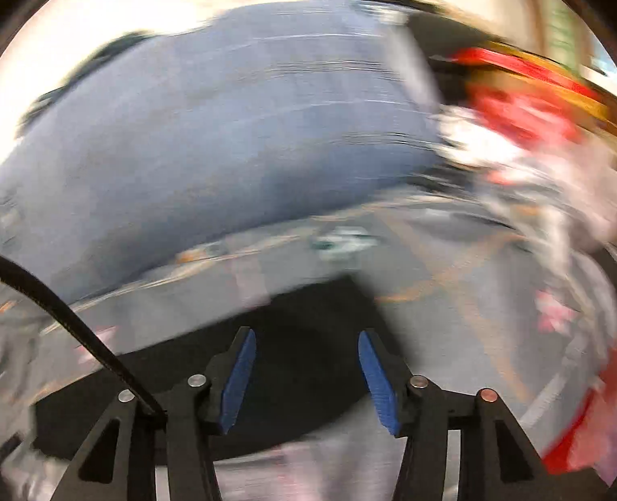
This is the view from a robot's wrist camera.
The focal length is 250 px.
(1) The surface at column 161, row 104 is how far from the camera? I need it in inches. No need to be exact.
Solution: 13 inches.
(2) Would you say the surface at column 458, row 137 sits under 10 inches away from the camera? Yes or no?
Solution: no
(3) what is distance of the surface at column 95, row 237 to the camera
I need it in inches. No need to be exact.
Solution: 14 inches, roughly.
